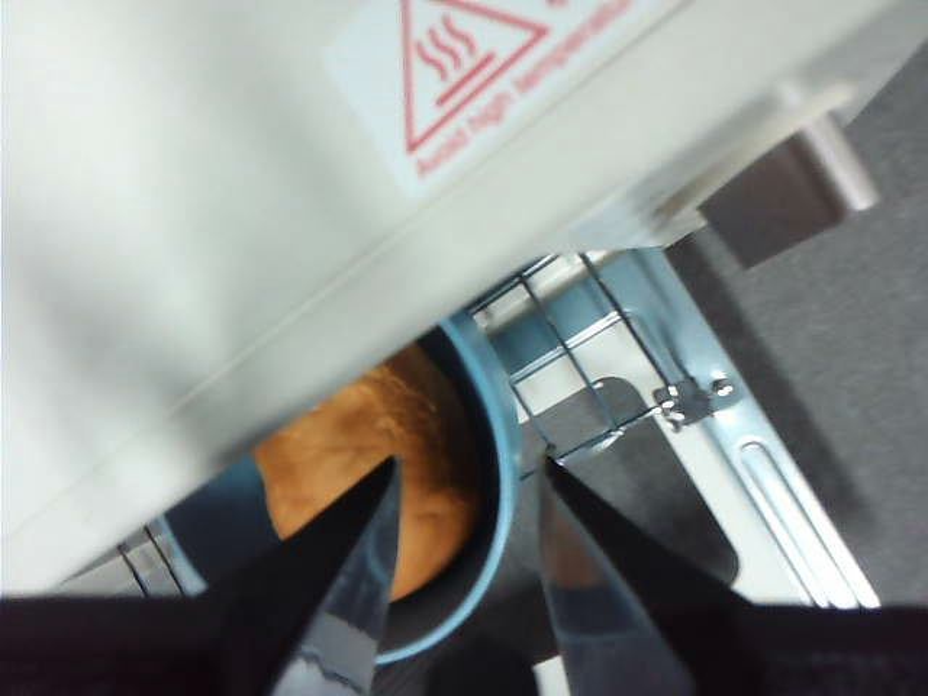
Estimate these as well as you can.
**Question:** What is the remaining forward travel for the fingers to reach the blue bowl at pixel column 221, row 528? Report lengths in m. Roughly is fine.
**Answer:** 0.06

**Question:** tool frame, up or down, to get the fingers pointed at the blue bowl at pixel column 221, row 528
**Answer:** down

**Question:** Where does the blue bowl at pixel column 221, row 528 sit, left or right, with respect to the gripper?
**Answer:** left

